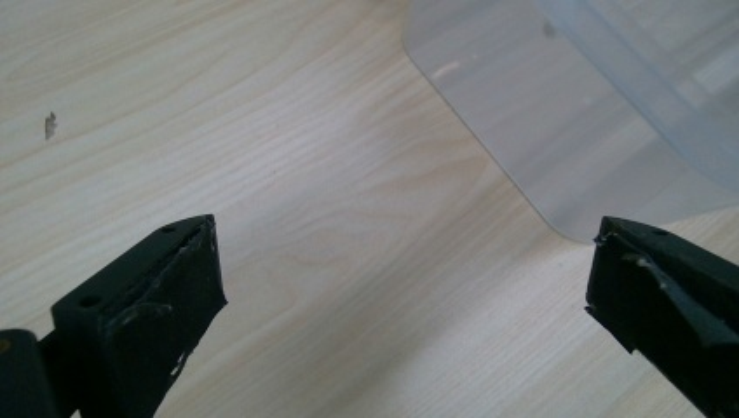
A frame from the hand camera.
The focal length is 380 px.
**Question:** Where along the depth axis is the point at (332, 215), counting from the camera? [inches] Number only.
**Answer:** 7.7

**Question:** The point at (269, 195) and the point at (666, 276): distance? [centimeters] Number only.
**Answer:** 16.8

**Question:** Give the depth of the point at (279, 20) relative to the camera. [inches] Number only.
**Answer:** 9.1

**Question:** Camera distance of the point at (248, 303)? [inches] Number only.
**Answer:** 7.1

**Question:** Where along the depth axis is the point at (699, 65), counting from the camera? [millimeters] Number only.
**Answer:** 247

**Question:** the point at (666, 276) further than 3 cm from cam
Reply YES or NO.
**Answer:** YES

